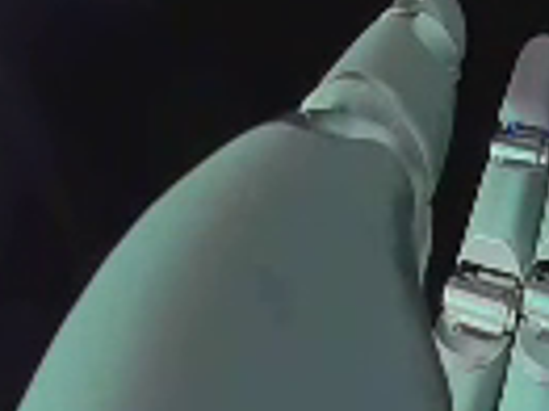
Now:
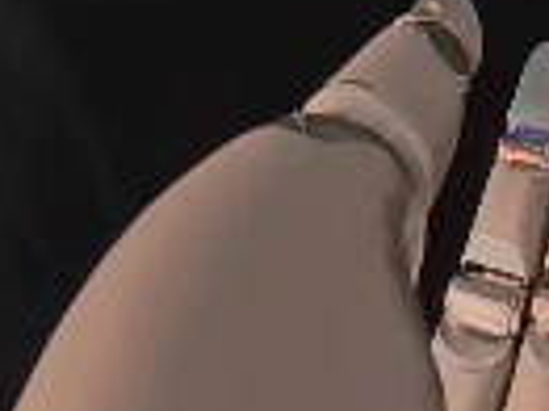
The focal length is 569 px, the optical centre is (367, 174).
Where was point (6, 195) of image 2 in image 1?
[5, 284]
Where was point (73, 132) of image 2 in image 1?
[73, 237]
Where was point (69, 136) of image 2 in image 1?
[69, 240]
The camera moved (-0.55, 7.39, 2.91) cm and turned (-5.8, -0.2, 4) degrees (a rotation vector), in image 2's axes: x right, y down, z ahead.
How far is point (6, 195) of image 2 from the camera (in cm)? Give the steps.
Same point in image 1: (5, 284)
Lens distortion: too large to triangulate
Estimated depth ~ 77.4 cm
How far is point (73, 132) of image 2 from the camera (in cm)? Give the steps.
Same point in image 1: (73, 237)
Lens distortion: too large to triangulate
Estimated depth ~ 74.6 cm
